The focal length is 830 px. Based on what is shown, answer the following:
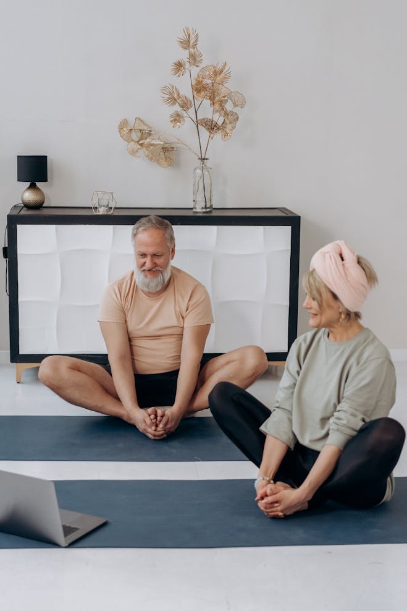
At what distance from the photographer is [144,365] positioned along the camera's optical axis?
380 cm

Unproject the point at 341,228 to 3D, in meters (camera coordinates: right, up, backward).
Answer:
(0.82, 0.46, -4.90)

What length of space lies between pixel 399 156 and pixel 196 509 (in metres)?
2.76

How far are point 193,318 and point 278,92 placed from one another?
167cm

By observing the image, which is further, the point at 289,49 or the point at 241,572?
the point at 289,49

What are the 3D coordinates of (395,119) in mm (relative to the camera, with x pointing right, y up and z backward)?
(1116, 1082, -4796)

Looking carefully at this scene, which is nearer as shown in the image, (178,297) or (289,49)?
(178,297)

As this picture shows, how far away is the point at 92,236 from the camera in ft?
14.4

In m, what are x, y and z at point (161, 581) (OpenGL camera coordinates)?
(-0.13, -0.82, -2.47)

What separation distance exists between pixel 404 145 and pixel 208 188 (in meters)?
1.21

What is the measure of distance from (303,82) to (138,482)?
2.62 metres

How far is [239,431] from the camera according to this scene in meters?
2.99

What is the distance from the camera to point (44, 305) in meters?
4.43

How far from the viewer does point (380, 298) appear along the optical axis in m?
5.03

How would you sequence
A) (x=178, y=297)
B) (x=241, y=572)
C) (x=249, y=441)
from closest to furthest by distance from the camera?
(x=241, y=572) < (x=249, y=441) < (x=178, y=297)

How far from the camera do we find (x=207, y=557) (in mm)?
2616

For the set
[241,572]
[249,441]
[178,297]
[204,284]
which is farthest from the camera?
[204,284]

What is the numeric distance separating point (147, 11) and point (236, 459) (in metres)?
2.57

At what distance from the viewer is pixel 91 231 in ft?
14.3

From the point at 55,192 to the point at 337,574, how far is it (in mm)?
2922

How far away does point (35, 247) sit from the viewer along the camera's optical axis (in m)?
4.36

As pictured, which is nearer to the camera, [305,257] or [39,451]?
[39,451]

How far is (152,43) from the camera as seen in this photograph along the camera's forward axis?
4586 mm
